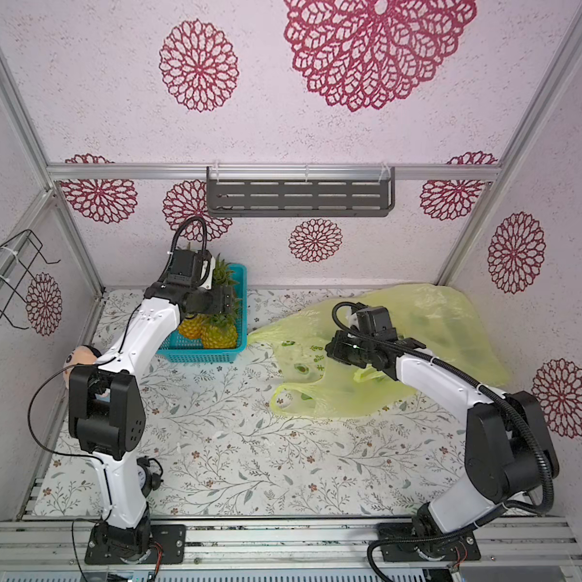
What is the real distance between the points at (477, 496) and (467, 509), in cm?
5.5
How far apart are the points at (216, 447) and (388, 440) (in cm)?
43.0
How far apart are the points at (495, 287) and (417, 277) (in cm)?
27.3
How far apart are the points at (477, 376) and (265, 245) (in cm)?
70.9
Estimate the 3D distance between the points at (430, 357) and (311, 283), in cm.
69.9
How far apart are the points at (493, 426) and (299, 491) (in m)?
0.489
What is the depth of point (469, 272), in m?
1.139
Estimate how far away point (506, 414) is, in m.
0.501
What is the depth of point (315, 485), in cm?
83.6
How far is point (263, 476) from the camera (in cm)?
84.7
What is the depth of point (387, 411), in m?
0.958
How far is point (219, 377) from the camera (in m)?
1.023
